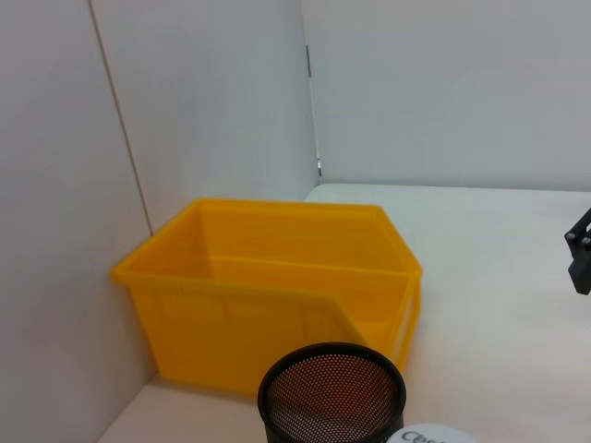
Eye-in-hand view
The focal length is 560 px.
Work out how far the spot at (328, 288) is from the camera's viewpoint. Give it in centimetres. A rough figure will do.
Answer:
Close to 53 centimeters.
Not the pixel distance, the real one: how far is the spot at (302, 96) from the spot at (383, 127), in centimetres? A rough figure will do.
Answer:
I get 12 centimeters.
Any idea how far the spot at (391, 416) is from the spot at (328, 288), in centimetres? A rough figure will do.
Answer:
That's roughly 23 centimeters.
How much distance separates the camera from the spot at (383, 127), in centimetres? A rough figure will do.
Answer:
Around 79 centimeters.
I'd like the distance from the camera to the spot at (98, 103). Give it in centimetres. A rough figure will do.
Answer:
Around 42 centimeters.
Work out how far the spot at (302, 96) is from the camera's viewpoint. Give it in centimetres. A rough figure will do.
Answer:
Approximately 78 centimeters.
How much extra distance from the camera does the spot at (370, 76) have compared with the spot at (42, 49), in centimetres? A rough figure will do.
Answer:
Around 40 centimeters deeper.
How far away from the viewer does the spot at (391, 416) sit, in centimetres? A rough figure will do.
Answer:
30 centimeters or so.
